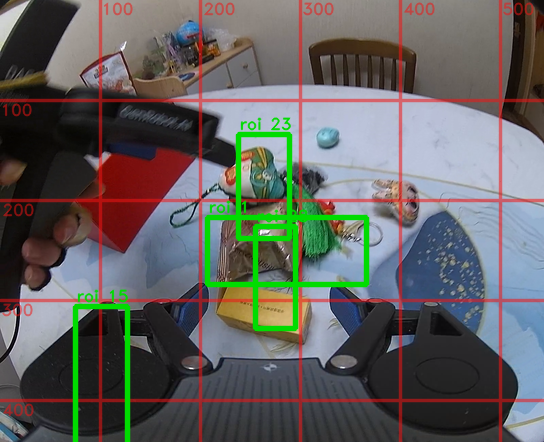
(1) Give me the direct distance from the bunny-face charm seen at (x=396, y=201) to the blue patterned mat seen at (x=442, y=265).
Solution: About 8.2 centimetres.
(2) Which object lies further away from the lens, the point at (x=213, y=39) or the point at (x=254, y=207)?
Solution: The point at (x=213, y=39) is the more distant one.
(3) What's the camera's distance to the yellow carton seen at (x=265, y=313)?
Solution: Approximately 18.3 centimetres.
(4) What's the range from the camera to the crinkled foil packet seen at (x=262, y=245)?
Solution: Roughly 21.8 centimetres from the viewpoint.
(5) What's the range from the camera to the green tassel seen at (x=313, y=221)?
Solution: Close to 23.5 centimetres.
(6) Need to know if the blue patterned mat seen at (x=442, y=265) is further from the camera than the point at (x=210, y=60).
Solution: no
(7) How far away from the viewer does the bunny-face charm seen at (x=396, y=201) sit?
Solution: The depth is 23.6 centimetres.
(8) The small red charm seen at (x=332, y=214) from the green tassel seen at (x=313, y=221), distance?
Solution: That's roughly 3.7 centimetres.
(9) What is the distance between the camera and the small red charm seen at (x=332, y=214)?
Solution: About 26.1 centimetres from the camera.
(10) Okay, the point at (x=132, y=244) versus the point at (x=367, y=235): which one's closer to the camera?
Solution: The point at (x=367, y=235) is in front.
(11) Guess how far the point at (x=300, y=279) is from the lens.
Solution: I'd estimate 23.1 centimetres.
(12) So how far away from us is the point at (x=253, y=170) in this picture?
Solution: Estimated at 25.0 centimetres.
